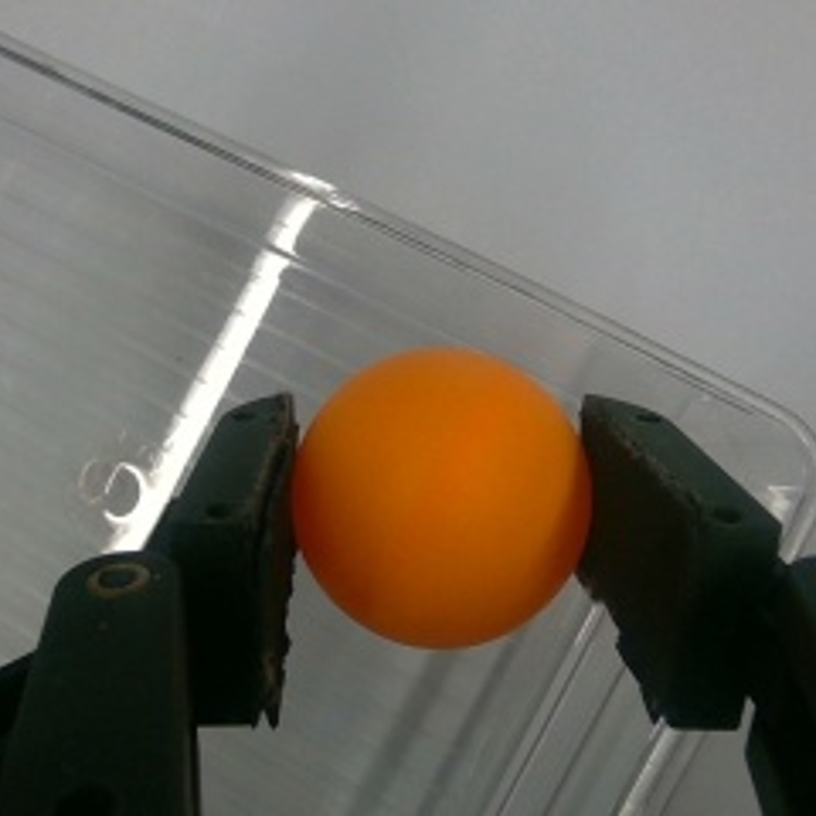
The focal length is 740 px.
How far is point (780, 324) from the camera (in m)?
0.182
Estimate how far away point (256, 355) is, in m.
0.199
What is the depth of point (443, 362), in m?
0.088
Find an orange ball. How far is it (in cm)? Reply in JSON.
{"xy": [440, 470], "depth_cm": 7.7}
